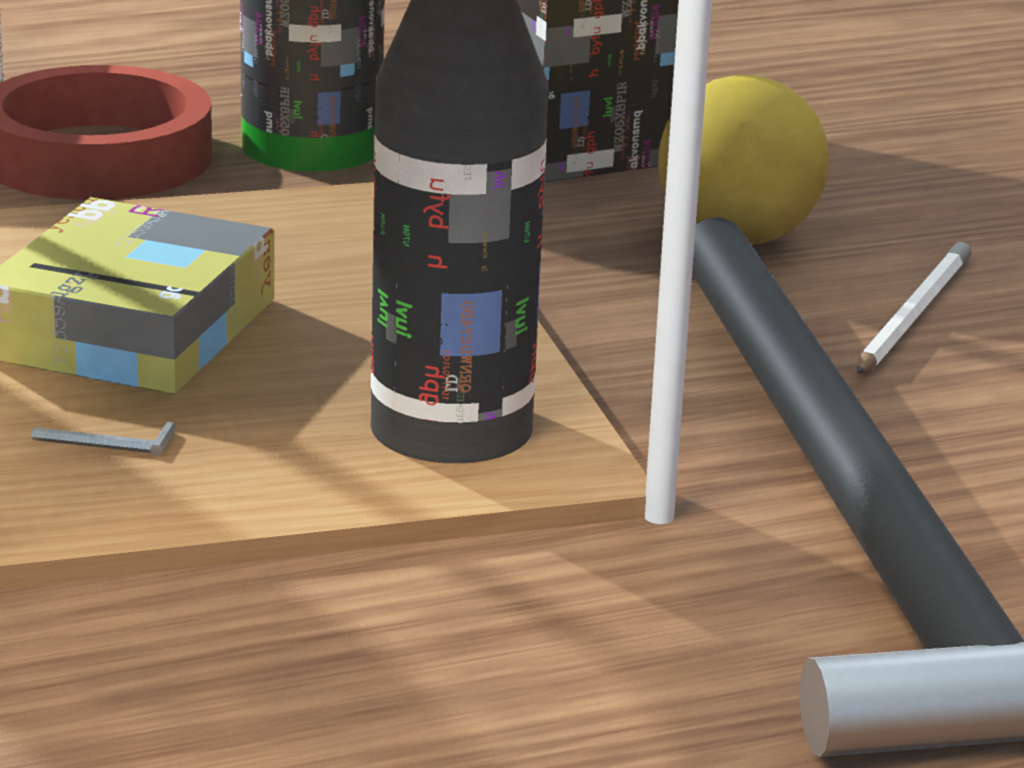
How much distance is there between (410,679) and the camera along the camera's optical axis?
734 millimetres

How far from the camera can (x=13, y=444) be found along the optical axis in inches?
32.93

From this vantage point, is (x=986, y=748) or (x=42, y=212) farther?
(x=42, y=212)

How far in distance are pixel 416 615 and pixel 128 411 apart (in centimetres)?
14.9

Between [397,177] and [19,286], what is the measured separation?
15.5cm

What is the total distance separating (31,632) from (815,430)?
26.0cm

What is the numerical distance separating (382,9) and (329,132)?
55 millimetres

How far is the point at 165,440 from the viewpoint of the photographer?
83.7 cm

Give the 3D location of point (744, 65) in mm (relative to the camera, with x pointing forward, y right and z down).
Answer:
(1225, 110, -150)

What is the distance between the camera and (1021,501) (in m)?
0.84

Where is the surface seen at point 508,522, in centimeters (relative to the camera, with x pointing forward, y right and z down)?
(81.0, -0.1, 4.3)

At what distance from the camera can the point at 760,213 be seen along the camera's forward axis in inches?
39.17

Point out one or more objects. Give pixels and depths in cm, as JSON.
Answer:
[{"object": "pencil", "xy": [913, 307], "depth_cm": 96.2}, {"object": "hex key", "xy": [106, 439], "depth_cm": 83.5}]

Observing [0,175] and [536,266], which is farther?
[0,175]

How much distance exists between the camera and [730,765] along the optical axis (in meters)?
0.70

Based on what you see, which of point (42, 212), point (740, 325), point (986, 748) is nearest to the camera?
point (986, 748)

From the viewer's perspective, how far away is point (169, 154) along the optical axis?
3.451 ft

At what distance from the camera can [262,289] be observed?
93.1 centimetres
